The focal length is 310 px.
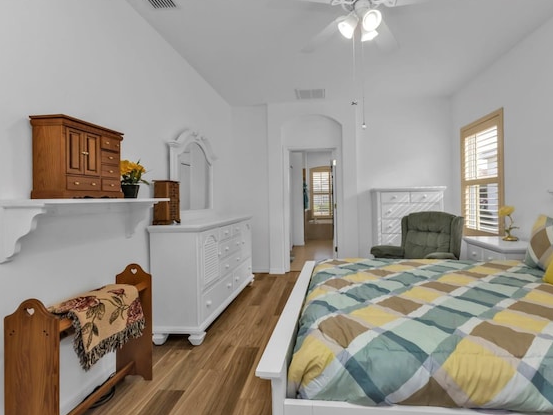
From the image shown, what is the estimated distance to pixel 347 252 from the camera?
4.83m

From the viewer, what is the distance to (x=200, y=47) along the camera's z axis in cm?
315

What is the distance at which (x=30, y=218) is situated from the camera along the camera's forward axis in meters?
1.48

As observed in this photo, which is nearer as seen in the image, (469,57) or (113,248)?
(113,248)

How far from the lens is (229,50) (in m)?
3.20

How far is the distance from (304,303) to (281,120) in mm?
3652

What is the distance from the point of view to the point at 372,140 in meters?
4.83

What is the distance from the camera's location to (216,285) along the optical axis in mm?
3049

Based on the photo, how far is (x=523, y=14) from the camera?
2.53 meters

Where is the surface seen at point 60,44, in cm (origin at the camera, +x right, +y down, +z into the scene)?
(-124, -94, 186)

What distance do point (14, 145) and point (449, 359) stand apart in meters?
2.12

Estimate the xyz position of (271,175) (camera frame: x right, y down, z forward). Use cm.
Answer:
(-7, -51, 495)

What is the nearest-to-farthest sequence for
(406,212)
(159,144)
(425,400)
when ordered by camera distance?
(425,400), (159,144), (406,212)

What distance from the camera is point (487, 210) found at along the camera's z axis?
3734mm

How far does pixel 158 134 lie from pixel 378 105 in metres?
3.40

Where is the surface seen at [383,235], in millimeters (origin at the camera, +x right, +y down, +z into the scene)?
(1555, 404, 4444)

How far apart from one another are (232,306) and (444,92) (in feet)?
13.6

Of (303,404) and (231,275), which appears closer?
(303,404)

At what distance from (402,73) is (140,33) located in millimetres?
2893

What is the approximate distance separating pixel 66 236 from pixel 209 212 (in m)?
2.26

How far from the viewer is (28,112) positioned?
5.42ft

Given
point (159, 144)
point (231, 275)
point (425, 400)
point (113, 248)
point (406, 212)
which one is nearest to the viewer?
point (425, 400)

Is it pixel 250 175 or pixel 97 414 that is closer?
pixel 97 414
